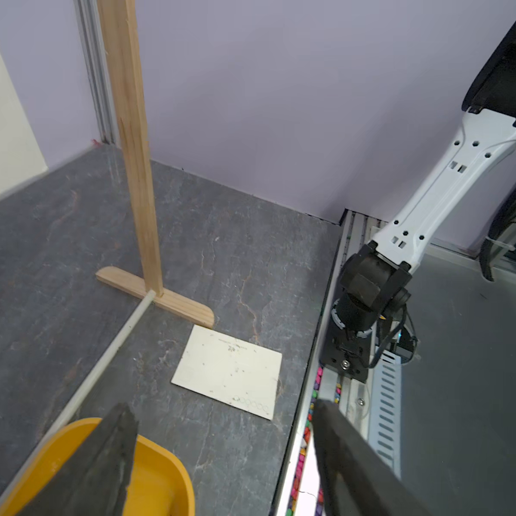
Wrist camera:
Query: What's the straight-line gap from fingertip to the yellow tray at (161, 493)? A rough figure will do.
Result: 30 cm.
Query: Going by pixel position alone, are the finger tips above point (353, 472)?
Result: Yes.
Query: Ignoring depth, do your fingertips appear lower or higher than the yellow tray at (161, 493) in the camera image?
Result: Higher.
